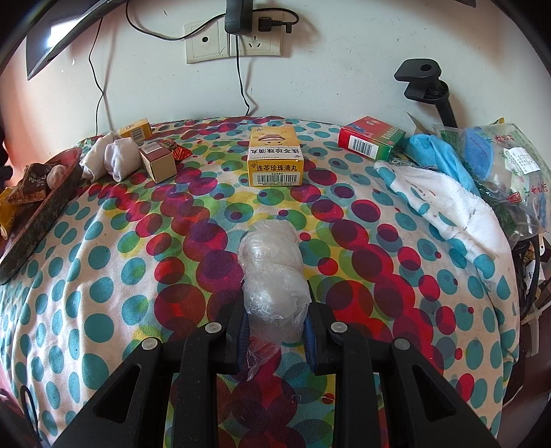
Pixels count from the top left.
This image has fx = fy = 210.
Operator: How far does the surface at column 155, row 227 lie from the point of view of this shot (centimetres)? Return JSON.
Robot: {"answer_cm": 16.5}
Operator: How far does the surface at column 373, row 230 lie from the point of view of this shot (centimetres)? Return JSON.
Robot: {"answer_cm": 16.4}
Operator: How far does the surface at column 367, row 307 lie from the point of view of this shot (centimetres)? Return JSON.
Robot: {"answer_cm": 12.1}
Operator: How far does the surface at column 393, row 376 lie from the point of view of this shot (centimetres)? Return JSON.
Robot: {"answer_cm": 5.3}
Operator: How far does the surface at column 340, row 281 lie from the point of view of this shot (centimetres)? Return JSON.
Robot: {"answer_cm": 13.4}
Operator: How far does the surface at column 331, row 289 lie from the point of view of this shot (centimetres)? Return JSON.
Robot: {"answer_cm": 13.1}
